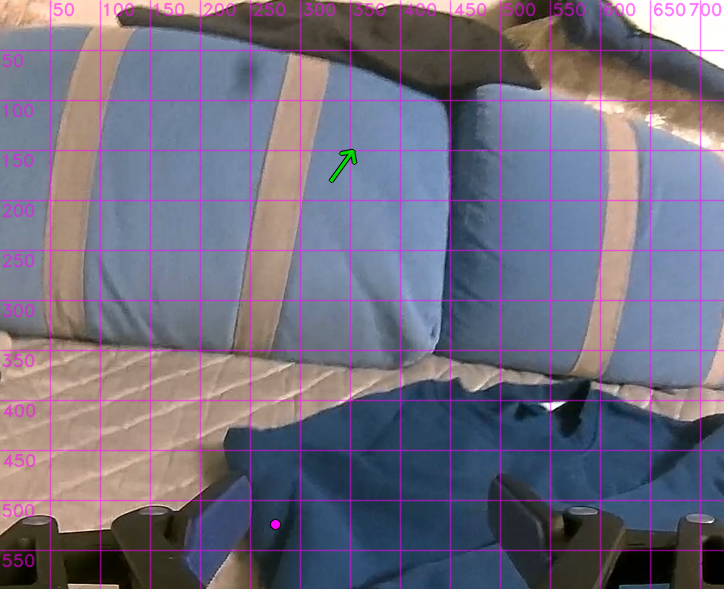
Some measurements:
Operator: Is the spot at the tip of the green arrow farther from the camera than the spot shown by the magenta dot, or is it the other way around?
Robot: The spot at the tip of the green arrow sits farther back.
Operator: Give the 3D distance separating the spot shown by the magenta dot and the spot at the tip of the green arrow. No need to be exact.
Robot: roughly 0.35 m
